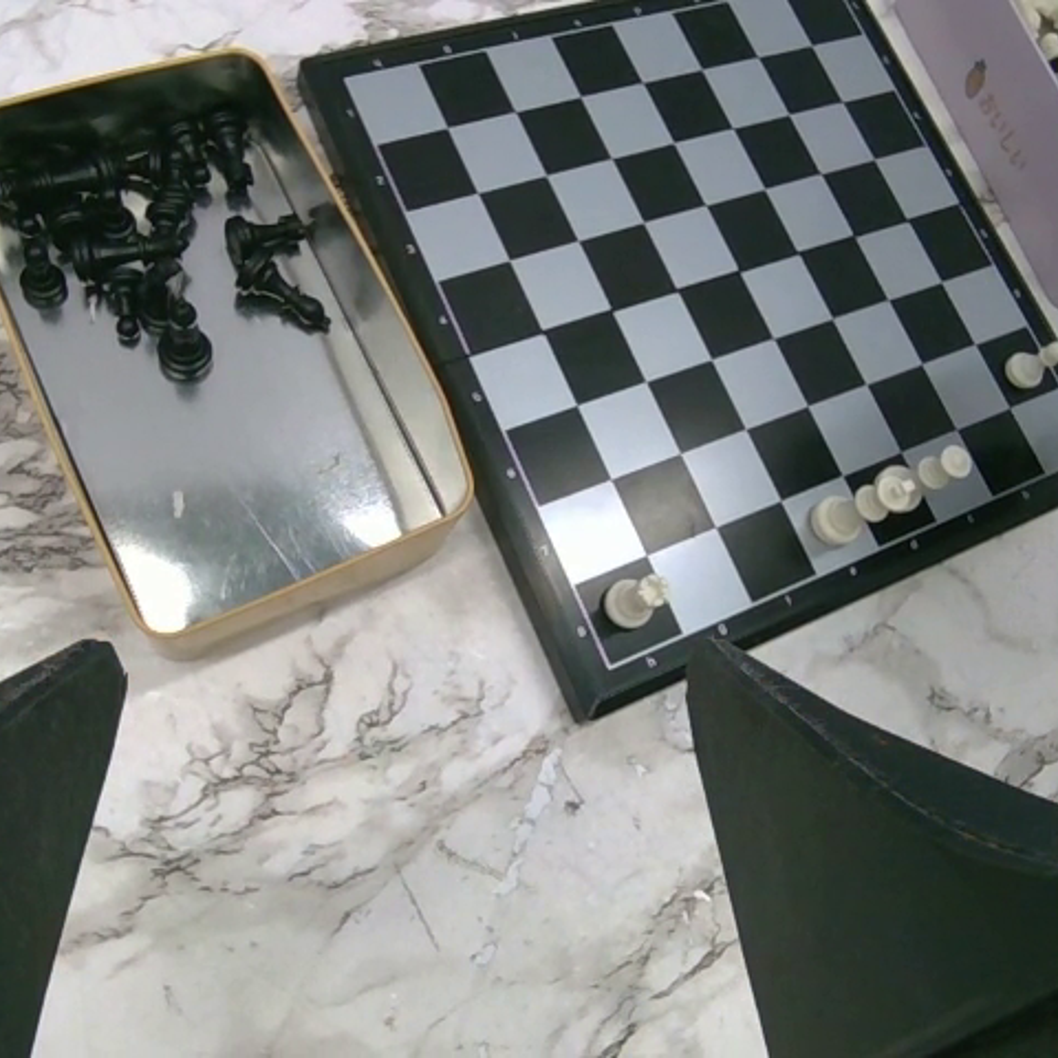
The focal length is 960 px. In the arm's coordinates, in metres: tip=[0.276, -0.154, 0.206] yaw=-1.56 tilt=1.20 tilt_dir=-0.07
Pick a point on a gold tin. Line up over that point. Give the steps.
Gold tin: pixel (272, 474)
Spot straight below the gripper: (312, 766)
Offset right in the picture ~ -0.020 m
Offset up in the picture ~ 0.102 m
Picture right, in the arm's axes = (cos(yaw), sin(yaw)) = (cos(-1.56), sin(-1.56)) = (0.011, -1.000)
Picture up, in the arm's axes = (-sin(yaw), cos(yaw)) = (1.000, 0.011)
Move = offset right * picture right + offset up * picture up = -0.020 * (0.011, -1.000) + 0.102 * (1.000, 0.011) = (0.102, 0.021) m
Target = tip + move = (0.276, -0.154) + (0.102, 0.021) = (0.378, -0.133) m
Length of the move = sqrt(0.102**2 + 0.021**2) = 0.104 m
Lined up before moving (within 0.02 m)? 0.104 >= 0.02, so no
